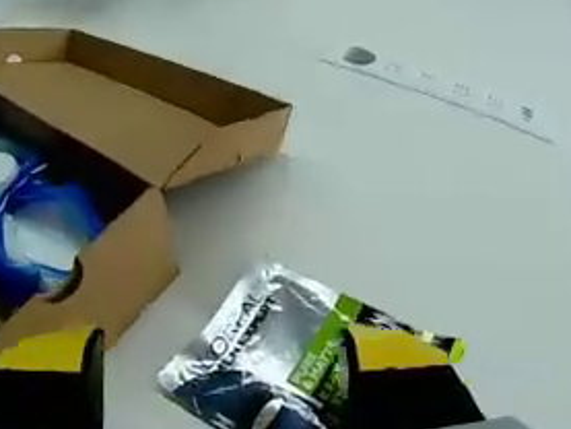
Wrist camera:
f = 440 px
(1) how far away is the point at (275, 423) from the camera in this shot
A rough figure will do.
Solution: It's about 24 centimeters away.
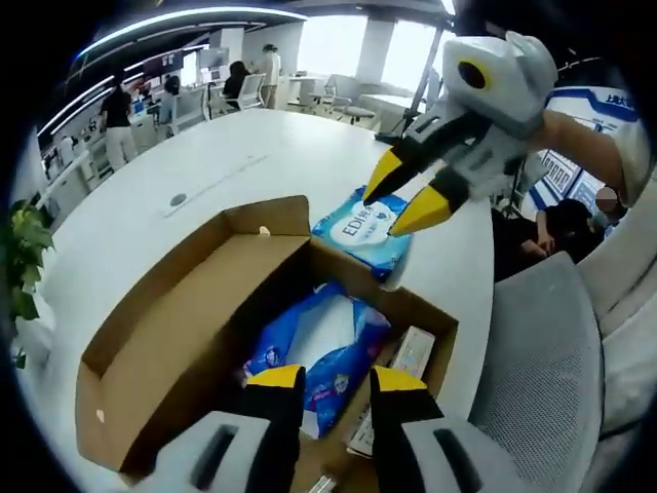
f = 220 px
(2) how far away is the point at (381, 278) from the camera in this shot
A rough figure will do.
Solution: It's about 26 centimeters away.
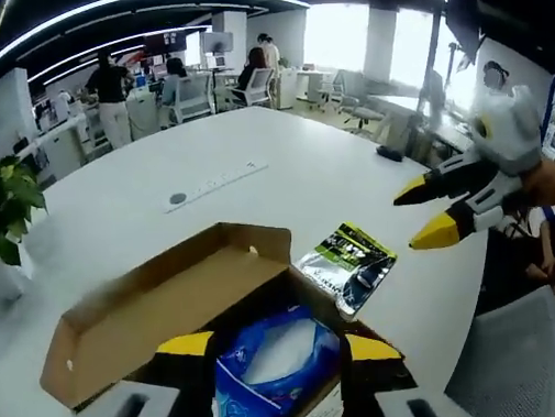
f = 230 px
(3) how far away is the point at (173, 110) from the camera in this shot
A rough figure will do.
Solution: It's about 222 centimeters away.
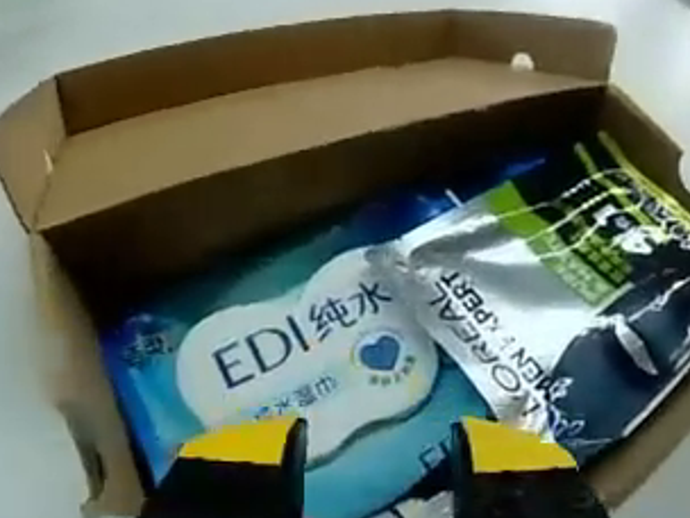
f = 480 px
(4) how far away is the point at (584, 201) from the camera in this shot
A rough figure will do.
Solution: It's about 21 centimeters away.
